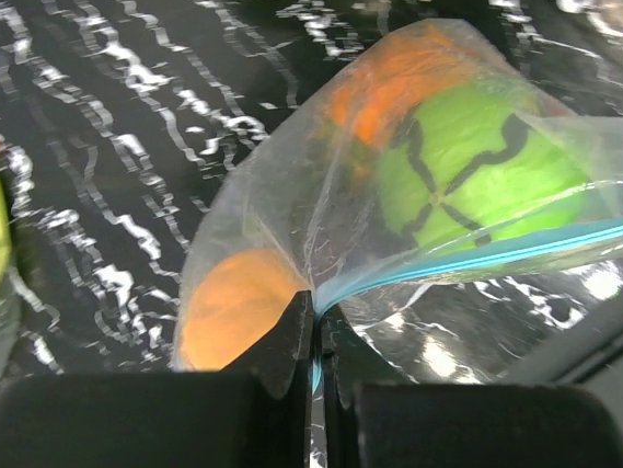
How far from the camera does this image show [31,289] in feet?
1.437

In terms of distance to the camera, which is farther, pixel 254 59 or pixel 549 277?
pixel 254 59

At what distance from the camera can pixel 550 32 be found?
297 millimetres

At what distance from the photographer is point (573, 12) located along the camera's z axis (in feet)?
0.958

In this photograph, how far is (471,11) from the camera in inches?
12.10

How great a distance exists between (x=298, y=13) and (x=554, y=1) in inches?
7.29

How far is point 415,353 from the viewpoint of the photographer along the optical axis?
352 mm

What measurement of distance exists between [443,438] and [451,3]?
346 millimetres

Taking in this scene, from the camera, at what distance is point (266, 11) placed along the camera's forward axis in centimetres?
34.3

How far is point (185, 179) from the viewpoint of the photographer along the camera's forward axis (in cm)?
38.0

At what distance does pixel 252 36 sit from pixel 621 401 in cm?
40.8

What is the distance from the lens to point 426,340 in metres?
0.348

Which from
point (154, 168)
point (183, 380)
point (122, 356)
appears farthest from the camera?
point (122, 356)

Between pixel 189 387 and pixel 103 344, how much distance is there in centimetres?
45.0

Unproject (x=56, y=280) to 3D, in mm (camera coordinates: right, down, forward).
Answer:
(-254, 46, 429)

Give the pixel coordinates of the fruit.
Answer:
[475,186]

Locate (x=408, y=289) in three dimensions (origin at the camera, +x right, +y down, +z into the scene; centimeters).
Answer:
(7.7, 4.4, 33.6)
